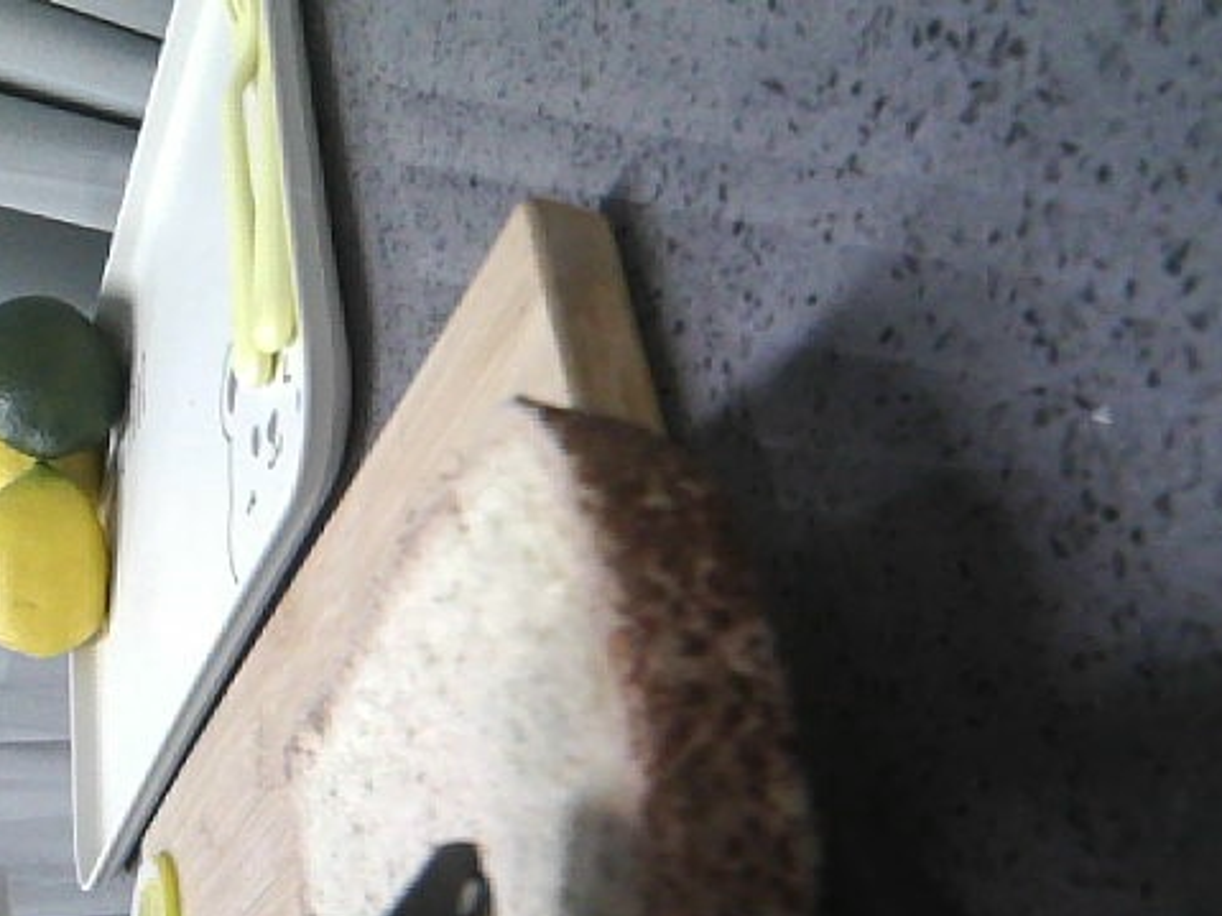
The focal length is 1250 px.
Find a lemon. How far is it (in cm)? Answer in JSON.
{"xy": [34, 562], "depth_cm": 57.2}
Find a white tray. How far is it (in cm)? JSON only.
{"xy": [223, 473], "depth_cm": 42.6}
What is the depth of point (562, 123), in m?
0.235
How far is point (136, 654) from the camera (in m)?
0.523
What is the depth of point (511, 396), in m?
0.205
